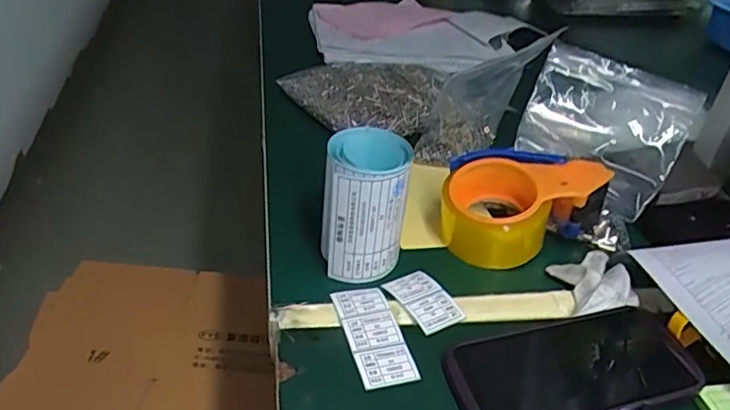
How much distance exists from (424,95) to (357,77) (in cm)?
8.8

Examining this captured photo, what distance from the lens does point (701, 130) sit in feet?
1.986

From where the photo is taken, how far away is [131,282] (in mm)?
828

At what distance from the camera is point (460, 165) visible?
0.552 metres

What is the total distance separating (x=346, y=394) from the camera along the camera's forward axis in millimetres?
402

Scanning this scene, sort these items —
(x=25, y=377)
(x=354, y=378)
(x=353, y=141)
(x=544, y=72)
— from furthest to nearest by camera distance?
1. (x=25, y=377)
2. (x=544, y=72)
3. (x=353, y=141)
4. (x=354, y=378)

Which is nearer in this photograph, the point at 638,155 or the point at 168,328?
the point at 638,155

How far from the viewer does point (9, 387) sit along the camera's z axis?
0.670 m

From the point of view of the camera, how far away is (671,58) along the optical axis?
1.355m

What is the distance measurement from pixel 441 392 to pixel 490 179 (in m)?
0.216

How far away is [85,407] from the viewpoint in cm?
66.7

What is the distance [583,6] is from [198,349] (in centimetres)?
96.2

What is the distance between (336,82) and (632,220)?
1.200 feet

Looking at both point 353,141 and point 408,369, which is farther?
point 353,141

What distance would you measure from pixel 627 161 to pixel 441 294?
0.260 meters

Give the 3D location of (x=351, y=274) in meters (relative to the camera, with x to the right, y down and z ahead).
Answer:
(-0.011, 0.056, 0.488)

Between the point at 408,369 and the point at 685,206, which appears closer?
the point at 408,369

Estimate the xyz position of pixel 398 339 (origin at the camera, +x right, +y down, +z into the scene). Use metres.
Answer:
(0.025, 0.099, 0.444)

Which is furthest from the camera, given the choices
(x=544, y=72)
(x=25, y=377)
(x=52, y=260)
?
(x=52, y=260)

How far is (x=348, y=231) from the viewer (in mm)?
465

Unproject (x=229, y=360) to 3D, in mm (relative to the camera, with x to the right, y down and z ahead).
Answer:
(-167, 191, 739)

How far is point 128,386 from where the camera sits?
69.6cm

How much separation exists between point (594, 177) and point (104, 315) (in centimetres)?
62.3
